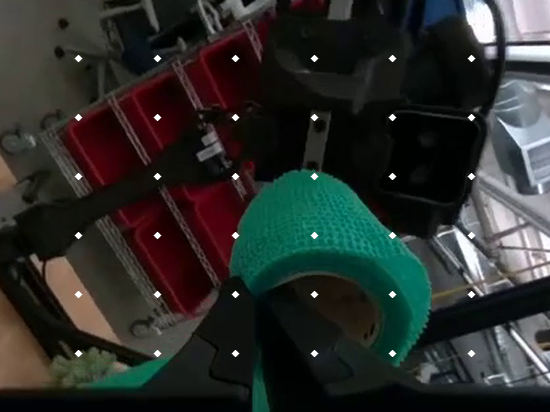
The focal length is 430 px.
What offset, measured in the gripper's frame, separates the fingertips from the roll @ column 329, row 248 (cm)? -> 1.6 cm to the right, 1.7 cm up, 0.7 cm back
